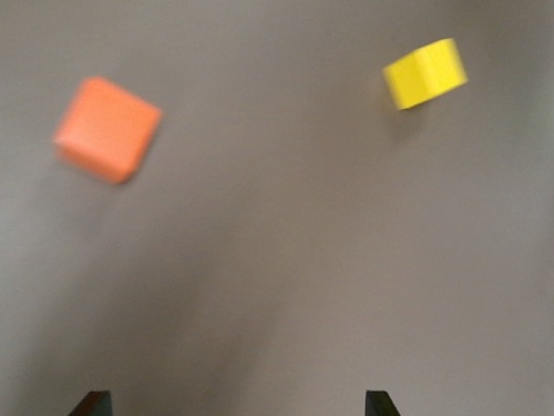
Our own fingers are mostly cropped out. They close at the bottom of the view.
fingertip plane to the block located at 104,132 ... 13 centimeters
the block located at 104,132 offset left or right of the gripper ... 10 centimeters to the left
